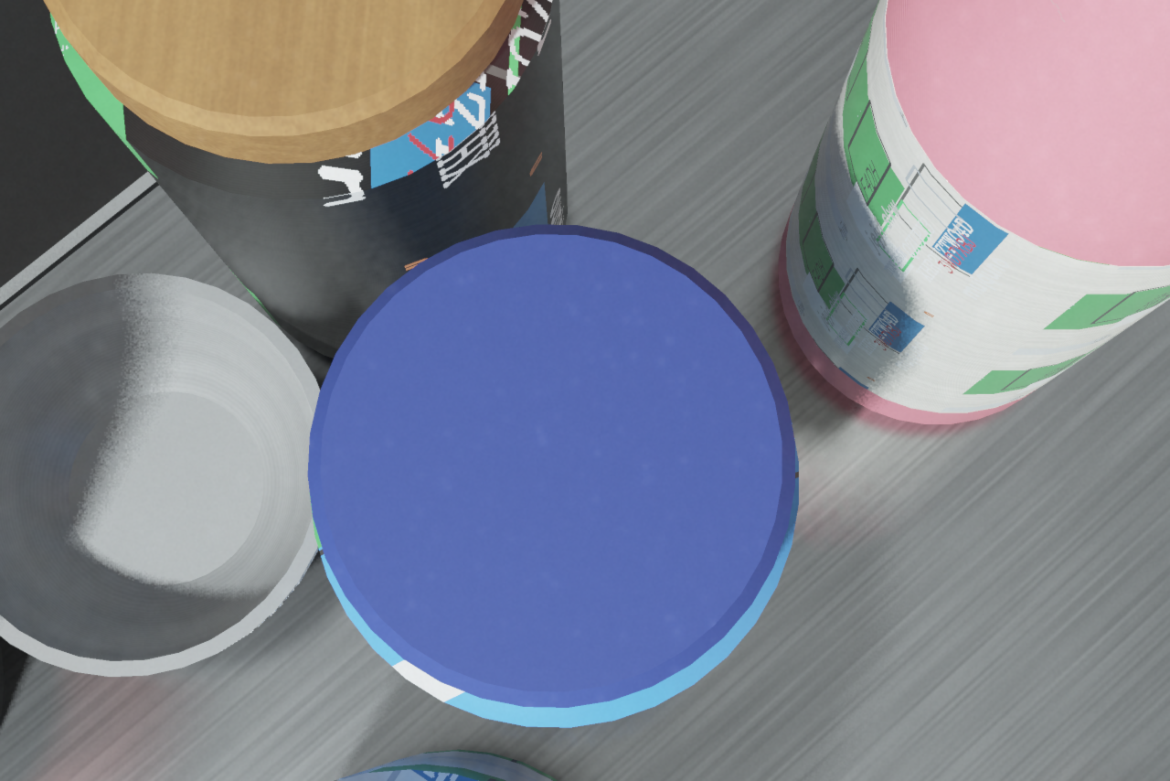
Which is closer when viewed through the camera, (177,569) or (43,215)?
(177,569)

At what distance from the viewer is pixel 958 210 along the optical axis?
0.752ft

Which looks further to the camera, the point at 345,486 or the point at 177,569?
the point at 177,569

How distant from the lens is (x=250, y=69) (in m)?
0.212

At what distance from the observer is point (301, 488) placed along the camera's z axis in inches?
13.29

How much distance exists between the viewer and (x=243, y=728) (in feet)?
1.115

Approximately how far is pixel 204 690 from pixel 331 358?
7.7 cm

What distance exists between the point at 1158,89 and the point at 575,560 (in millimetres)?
91

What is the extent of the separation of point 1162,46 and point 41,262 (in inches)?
38.34

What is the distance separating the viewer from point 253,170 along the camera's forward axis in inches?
8.95

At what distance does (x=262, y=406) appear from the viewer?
345mm

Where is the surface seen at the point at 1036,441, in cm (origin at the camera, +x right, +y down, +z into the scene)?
(9.9, 1.1, 35.1)

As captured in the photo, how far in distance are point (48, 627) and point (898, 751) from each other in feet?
0.585

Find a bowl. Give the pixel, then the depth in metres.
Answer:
(149,474), 0.346 metres

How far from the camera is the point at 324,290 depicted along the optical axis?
11.09 inches

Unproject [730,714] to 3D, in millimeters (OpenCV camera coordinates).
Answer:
(31, 69, 340)

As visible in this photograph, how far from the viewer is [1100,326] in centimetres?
26.1
